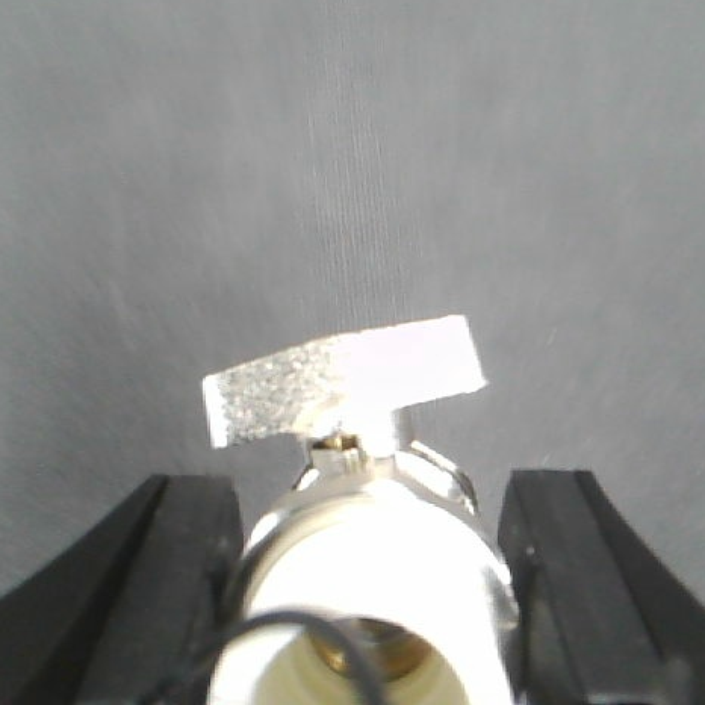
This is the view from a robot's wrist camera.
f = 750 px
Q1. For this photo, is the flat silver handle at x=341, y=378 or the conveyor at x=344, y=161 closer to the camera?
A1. flat silver handle

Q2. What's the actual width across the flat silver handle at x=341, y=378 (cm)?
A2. 1.4

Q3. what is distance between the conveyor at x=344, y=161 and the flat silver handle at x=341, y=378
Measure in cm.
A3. 24.9

